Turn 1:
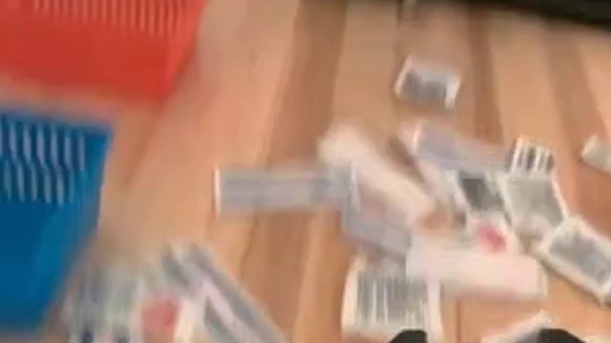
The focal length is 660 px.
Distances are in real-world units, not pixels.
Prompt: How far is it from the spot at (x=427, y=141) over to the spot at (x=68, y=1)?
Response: About 30.2 cm.

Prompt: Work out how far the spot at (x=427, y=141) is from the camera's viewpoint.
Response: About 47.7 cm.

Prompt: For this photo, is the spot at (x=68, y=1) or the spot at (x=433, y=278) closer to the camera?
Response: The closer one is the spot at (x=433, y=278).

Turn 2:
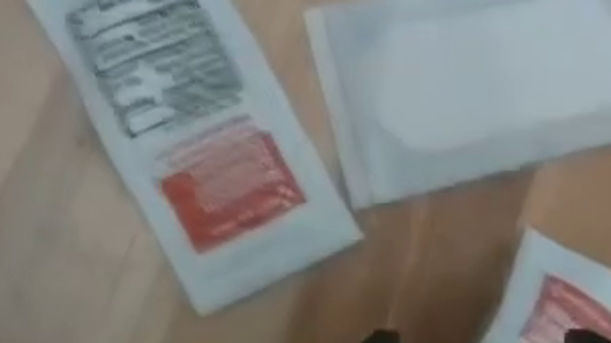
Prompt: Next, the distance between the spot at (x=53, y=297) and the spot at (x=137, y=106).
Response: Estimated: 3.5 cm.

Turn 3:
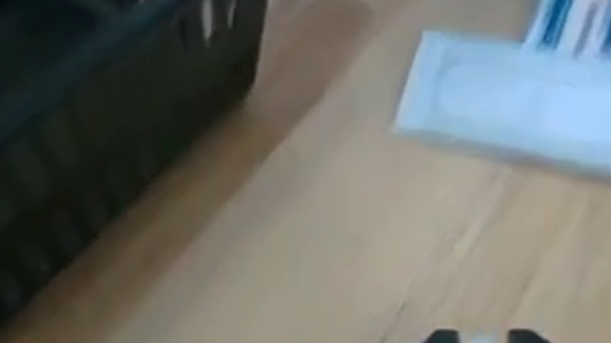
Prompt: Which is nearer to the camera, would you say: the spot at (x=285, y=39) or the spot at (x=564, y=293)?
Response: The spot at (x=564, y=293) is the nearer one.

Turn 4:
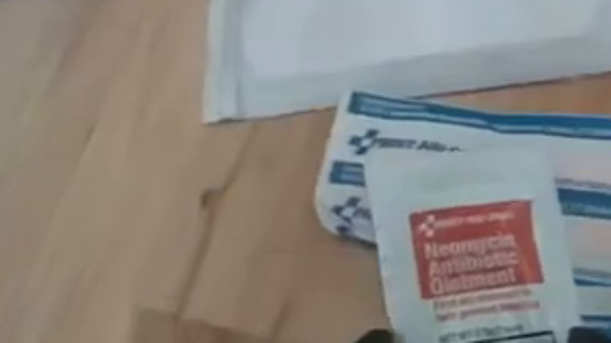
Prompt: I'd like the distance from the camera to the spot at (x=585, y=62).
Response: Around 11.0 cm.

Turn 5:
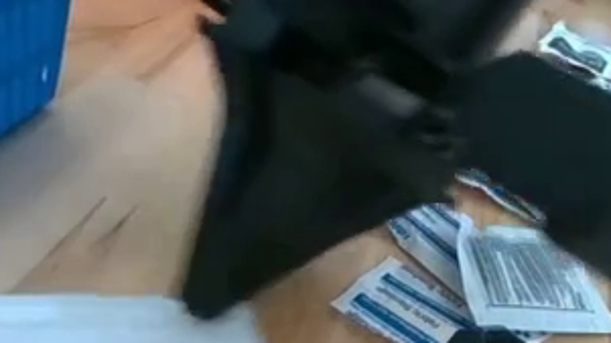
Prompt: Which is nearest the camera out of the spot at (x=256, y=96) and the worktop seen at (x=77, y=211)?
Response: The spot at (x=256, y=96) is nearer the lens.

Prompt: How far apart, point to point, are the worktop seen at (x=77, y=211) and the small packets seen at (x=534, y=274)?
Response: That's roughly 15.4 cm.

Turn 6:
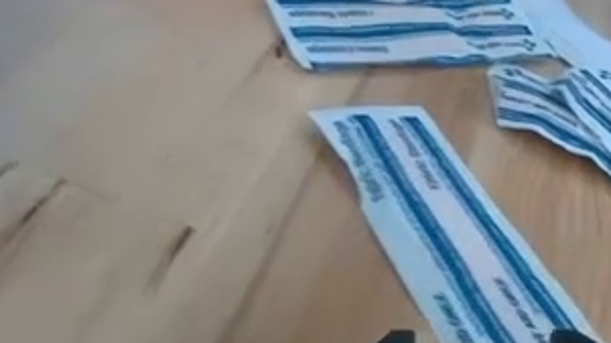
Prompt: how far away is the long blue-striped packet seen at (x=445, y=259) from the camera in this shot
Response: It's roughly 13.9 cm from the lens.

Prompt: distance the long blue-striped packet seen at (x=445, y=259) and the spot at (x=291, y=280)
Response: About 3.4 cm apart.

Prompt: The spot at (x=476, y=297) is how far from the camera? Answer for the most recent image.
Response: About 13.2 cm.

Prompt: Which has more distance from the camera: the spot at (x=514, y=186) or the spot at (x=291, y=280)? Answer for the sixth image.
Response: The spot at (x=514, y=186) is further.

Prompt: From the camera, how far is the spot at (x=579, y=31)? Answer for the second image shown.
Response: Around 13.4 cm.

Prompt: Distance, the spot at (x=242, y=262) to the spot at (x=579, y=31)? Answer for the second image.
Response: Roughly 8.3 cm.

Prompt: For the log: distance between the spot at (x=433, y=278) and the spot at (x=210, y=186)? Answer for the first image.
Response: Approximately 15.3 cm.

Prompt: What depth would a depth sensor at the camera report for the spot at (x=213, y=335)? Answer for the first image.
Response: About 34.6 cm from the camera.

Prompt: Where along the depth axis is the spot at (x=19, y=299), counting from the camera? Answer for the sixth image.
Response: Roughly 11.9 cm from the viewpoint.

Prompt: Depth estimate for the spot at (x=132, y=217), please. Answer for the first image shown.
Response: About 40.8 cm.

